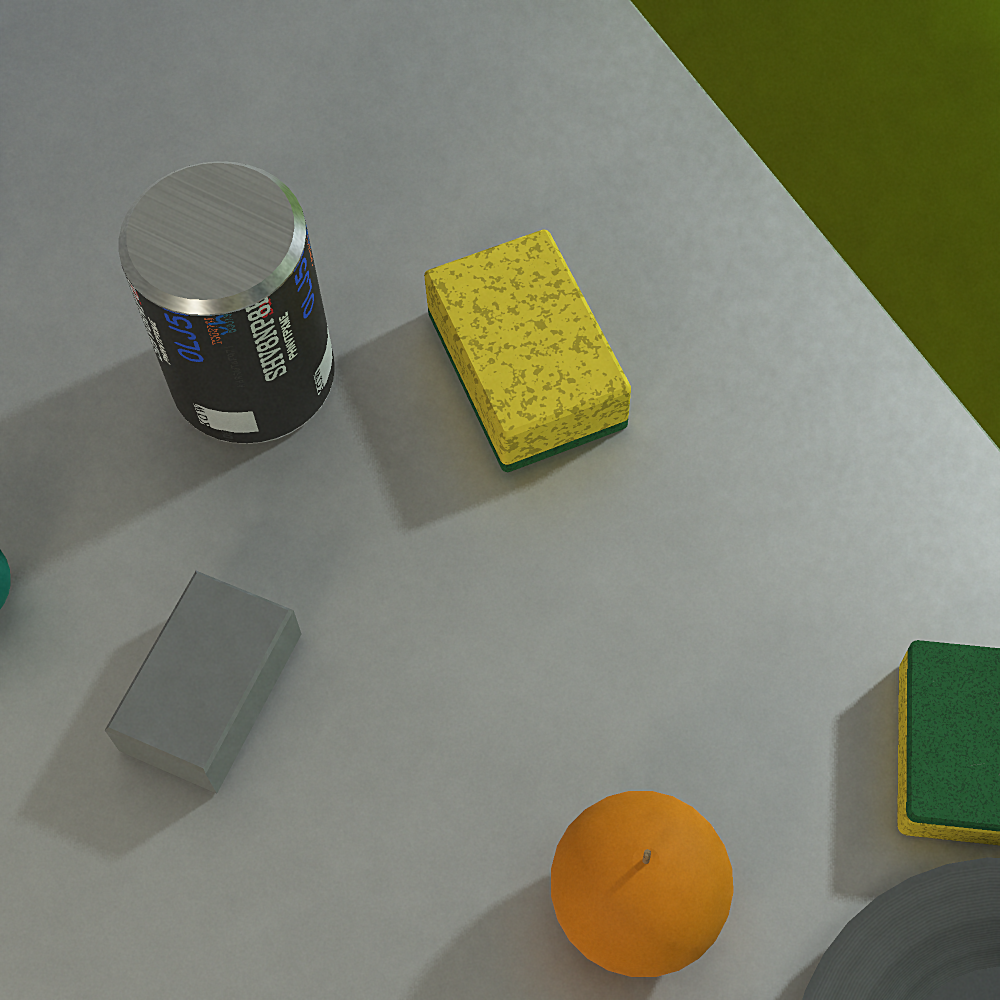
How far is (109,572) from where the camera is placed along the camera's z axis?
2.316 ft

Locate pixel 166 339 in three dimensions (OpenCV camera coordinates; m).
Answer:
(-0.134, -0.064, 0.665)

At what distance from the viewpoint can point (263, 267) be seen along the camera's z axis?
642 millimetres

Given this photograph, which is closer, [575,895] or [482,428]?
[575,895]

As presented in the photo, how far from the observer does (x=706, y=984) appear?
62.2 centimetres

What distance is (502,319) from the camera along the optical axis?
0.720 meters

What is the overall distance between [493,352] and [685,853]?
0.237 meters

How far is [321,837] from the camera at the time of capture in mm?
651

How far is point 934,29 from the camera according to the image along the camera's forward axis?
1103mm

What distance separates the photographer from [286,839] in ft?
2.136

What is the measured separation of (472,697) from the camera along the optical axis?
26.63 inches

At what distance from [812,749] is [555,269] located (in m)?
0.235

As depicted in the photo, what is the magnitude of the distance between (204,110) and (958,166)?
573mm

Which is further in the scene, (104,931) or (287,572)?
(287,572)

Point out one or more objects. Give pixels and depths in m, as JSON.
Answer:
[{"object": "block", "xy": [205, 681], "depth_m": 0.653}]

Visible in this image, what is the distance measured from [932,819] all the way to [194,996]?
0.936 ft

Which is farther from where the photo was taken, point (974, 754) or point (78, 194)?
point (78, 194)

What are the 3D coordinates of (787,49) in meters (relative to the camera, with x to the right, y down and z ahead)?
(0.223, -0.350, 1.290)
